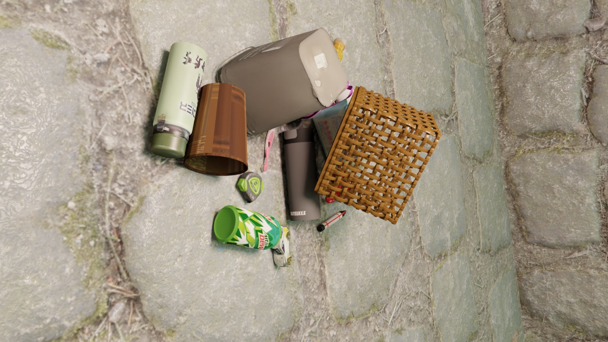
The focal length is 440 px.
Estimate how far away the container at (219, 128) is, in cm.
92.8
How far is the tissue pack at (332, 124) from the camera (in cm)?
127.2
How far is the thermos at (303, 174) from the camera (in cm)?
115.2
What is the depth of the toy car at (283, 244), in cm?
109.2
